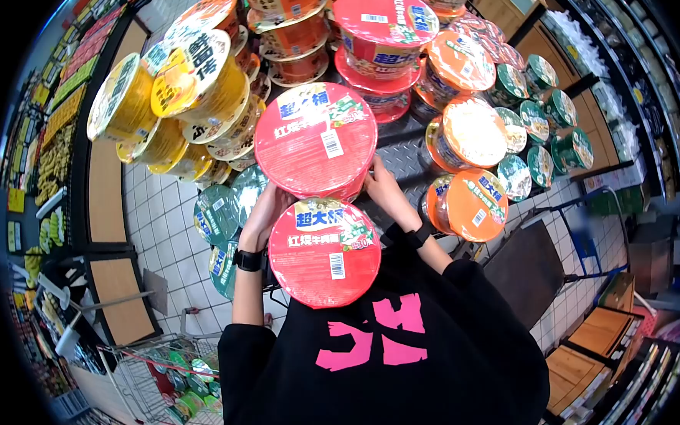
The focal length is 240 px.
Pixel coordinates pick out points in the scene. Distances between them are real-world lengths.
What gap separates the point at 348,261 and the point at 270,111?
21.8 cm

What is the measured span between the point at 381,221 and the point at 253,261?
36.4 centimetres

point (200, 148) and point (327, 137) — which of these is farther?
point (200, 148)

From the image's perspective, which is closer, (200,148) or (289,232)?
(289,232)

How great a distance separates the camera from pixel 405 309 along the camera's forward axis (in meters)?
0.254

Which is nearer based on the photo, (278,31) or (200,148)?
(278,31)

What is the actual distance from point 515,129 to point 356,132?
50.2cm

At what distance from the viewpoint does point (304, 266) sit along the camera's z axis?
0.307 metres

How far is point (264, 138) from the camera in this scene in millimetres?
273

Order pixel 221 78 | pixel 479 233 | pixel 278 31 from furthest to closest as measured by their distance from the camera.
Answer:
pixel 479 233 > pixel 278 31 > pixel 221 78

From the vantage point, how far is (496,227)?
15.58 inches

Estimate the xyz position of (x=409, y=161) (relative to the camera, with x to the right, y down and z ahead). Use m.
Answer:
(0.181, -0.133, 0.590)

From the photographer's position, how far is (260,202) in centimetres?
36.4

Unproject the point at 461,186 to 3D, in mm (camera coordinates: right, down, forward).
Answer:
(232, -51, 411)

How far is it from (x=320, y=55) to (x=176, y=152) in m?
0.349

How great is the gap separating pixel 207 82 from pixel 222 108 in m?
0.065

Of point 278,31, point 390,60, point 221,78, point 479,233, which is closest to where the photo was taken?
point 221,78

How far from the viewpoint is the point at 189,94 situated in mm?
230

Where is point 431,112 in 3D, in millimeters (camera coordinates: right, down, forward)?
(214, -238, 494)

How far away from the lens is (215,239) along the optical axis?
1.711 ft

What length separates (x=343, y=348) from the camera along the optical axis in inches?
9.02

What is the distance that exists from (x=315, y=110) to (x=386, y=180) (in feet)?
0.634

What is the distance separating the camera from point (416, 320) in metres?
0.232
